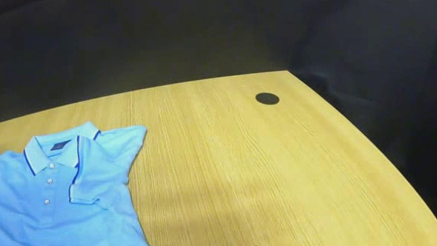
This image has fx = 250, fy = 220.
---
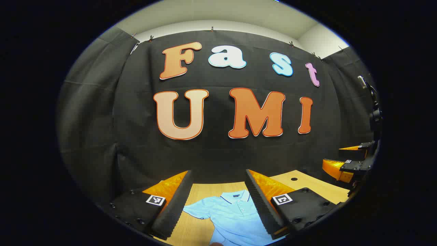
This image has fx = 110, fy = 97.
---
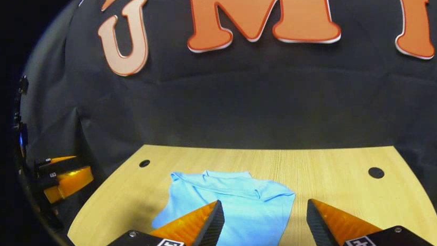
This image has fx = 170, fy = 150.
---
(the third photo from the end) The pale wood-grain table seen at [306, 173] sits 344 millimeters from the camera.
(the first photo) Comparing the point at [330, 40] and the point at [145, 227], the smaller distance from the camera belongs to the point at [145, 227].
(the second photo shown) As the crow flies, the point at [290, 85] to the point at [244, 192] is 829 millimeters.
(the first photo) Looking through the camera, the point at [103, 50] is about 468 millimeters away.
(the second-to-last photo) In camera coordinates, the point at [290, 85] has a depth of 581 millimeters.
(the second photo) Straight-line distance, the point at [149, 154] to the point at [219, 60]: 812 millimeters.
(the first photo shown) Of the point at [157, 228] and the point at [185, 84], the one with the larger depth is the point at [185, 84].
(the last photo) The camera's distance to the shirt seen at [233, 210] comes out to 321 millimeters.
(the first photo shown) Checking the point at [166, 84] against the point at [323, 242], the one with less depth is the point at [323, 242].
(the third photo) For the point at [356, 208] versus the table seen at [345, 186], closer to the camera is the point at [356, 208].
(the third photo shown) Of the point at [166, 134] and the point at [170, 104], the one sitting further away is the point at [166, 134].
